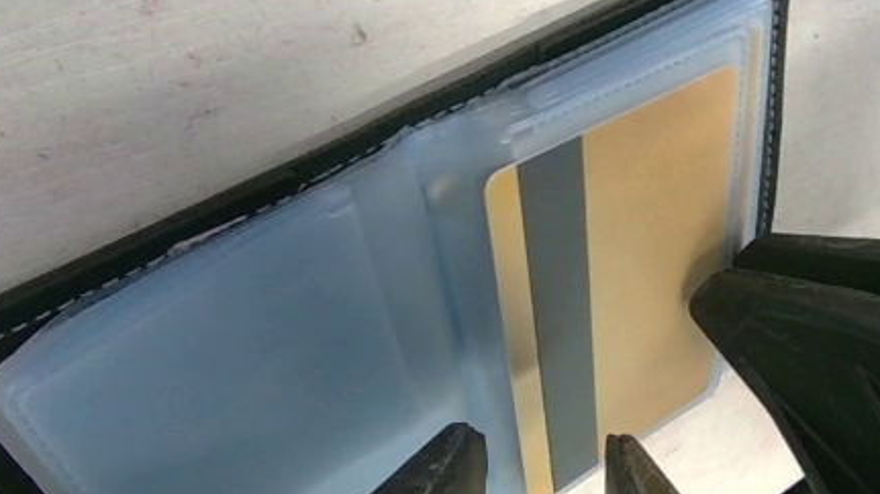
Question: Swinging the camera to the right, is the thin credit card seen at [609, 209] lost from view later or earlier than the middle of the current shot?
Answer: Later

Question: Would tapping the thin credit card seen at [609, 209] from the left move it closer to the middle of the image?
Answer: No

